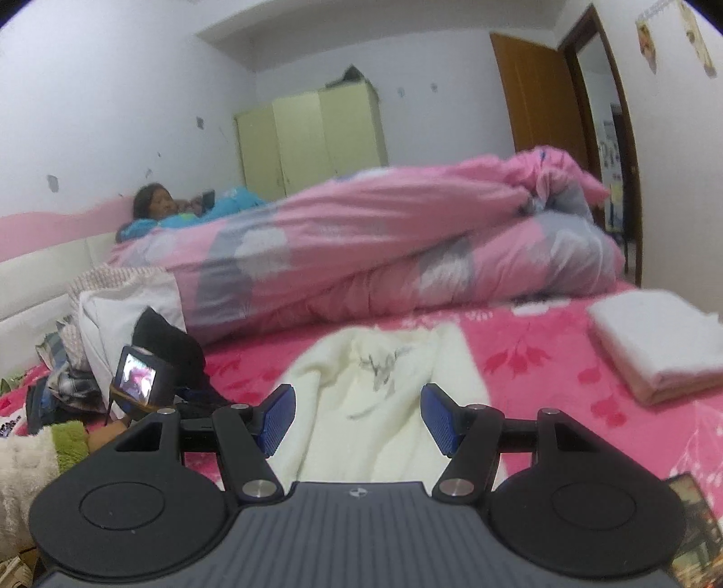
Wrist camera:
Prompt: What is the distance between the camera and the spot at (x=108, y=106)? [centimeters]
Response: 110.1 cm.

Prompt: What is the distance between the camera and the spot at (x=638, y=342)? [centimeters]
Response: 35.7 cm.

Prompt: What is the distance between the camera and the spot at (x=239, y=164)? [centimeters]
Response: 232.3 cm.

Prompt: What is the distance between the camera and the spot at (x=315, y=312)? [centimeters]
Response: 80.6 cm.

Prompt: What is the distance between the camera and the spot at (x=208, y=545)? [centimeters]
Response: 4.1 cm.

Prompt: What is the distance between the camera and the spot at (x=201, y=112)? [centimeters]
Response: 185.7 cm.

